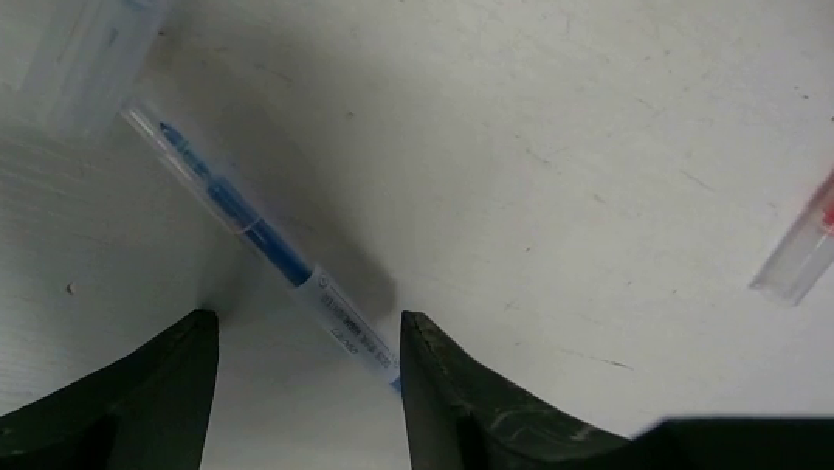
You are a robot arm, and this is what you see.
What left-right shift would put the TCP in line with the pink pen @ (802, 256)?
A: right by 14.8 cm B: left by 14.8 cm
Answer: A
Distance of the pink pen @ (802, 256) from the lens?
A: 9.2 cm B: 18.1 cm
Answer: B
